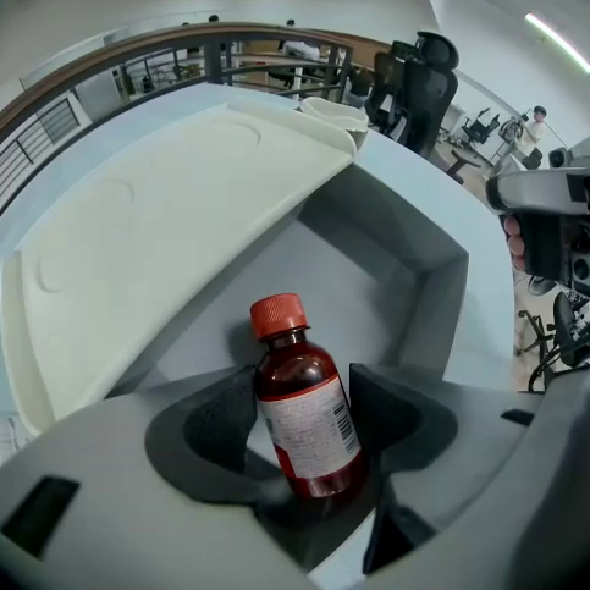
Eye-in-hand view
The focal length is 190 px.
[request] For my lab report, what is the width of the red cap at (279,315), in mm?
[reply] 18 mm
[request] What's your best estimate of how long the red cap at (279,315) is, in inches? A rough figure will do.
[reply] 1 in
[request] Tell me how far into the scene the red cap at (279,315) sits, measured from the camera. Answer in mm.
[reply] 87 mm
